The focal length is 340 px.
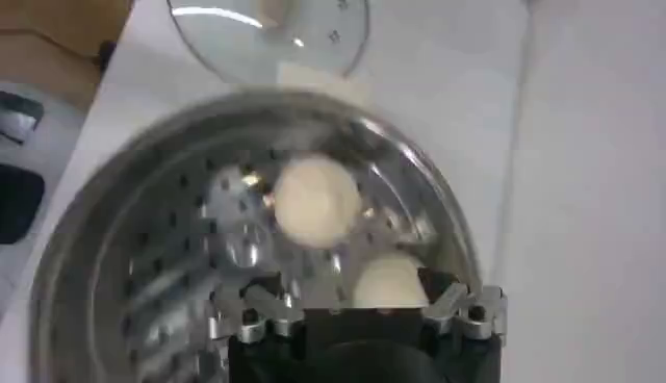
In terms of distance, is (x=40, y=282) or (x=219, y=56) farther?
(x=219, y=56)

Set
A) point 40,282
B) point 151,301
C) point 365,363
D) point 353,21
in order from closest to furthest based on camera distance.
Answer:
1. point 365,363
2. point 40,282
3. point 151,301
4. point 353,21

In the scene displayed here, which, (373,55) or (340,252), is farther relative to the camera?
(373,55)

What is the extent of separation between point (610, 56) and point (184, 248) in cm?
57.8

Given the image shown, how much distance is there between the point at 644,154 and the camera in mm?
385

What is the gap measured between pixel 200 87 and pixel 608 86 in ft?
1.784

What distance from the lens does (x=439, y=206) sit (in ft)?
0.909

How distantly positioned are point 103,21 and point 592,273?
4.803 feet

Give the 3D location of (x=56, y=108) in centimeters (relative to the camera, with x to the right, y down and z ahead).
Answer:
(-72.1, -22.7, 86.6)

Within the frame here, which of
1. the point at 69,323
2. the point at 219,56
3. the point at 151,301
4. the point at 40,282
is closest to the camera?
the point at 40,282

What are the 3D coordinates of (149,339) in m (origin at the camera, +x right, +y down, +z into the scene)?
(-0.140, 0.108, 0.253)

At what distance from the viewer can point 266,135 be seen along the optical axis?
30.0cm

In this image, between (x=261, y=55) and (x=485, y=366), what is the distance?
0.466 m

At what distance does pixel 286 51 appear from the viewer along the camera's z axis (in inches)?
19.09

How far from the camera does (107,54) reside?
1.104 m

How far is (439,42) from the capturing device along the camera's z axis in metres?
0.563

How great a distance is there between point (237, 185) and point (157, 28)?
0.303 m

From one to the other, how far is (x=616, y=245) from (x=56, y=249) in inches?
20.52

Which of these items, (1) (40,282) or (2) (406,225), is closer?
(1) (40,282)

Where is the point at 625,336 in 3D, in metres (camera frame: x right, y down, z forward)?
(0.306, 0.147, 0.354)

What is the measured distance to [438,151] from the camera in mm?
533

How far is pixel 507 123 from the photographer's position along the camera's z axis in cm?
57.8

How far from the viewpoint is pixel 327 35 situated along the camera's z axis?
0.505m
